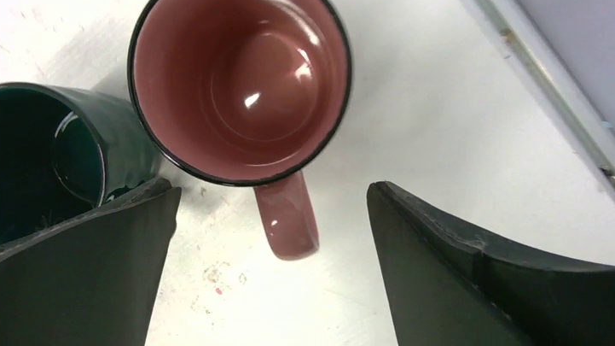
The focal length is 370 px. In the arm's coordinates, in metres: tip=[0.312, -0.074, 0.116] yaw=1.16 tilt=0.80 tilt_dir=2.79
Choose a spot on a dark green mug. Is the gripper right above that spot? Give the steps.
Dark green mug: at (45, 149)
Spot straight below the gripper: (270, 185)
Gap right in the image ≈ -0.159 m
Gap up in the image ≈ 0.004 m
Image right, in the arm's axes = (cos(yaw), sin(yaw)) = (cos(1.16), sin(1.16)) = (0.399, 0.917)
Image up, in the arm's axes = (-sin(yaw), cos(yaw)) = (-0.917, 0.399)
Move = gap right * image right + gap up * image up = -0.159 * (0.399, 0.917) + 0.004 * (-0.917, 0.399) = (-0.067, -0.144) m
New position = tip + move = (0.312, -0.074) + (-0.067, -0.144) = (0.245, -0.218) m
Distance to move = sqrt((-0.067)^2 + (-0.144)^2) = 0.159 m
Lined up (within 0.02 m)? 0.159 >= 0.02, so no
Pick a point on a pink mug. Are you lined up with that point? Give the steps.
Pink mug: at (239, 57)
Spot straight below the gripper: (270, 185)
Gap right in the image ≈ -0.029 m
Gap up in the image ≈ 0.066 m
Image right, in the arm's axes = (cos(yaw), sin(yaw)) = (cos(1.16), sin(1.16)) = (0.399, 0.917)
Image up, in the arm's axes = (-sin(yaw), cos(yaw)) = (-0.917, 0.399)
Move = gap right * image right + gap up * image up = -0.029 * (0.399, 0.917) + 0.066 * (-0.917, 0.399) = (-0.072, 0.000) m
New position = tip + move = (0.312, -0.074) + (-0.072, 0.000) = (0.240, -0.074) m
Distance to move = sqrt((-0.072)^2 + 0.000^2) = 0.072 m
Lined up (within 0.02 m)? 0.072 >= 0.02, so no
